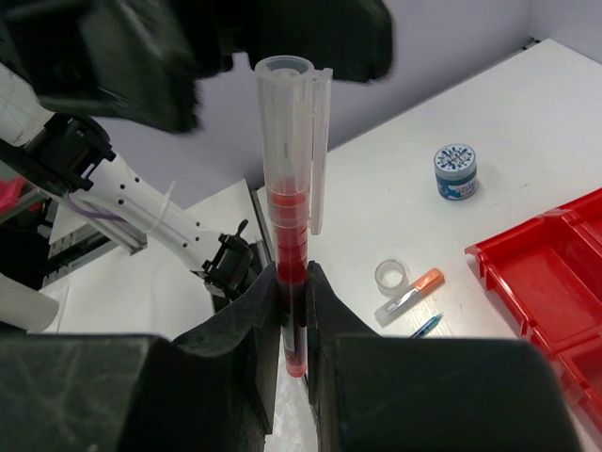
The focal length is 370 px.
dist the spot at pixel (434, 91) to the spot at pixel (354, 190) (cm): 33.2
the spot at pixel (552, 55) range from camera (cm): 73.4
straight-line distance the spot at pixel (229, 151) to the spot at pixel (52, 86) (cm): 71.2
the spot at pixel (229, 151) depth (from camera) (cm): 80.0
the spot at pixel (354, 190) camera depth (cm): 72.2
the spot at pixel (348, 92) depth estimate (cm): 78.5
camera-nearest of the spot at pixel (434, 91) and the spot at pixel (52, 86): spot at pixel (52, 86)
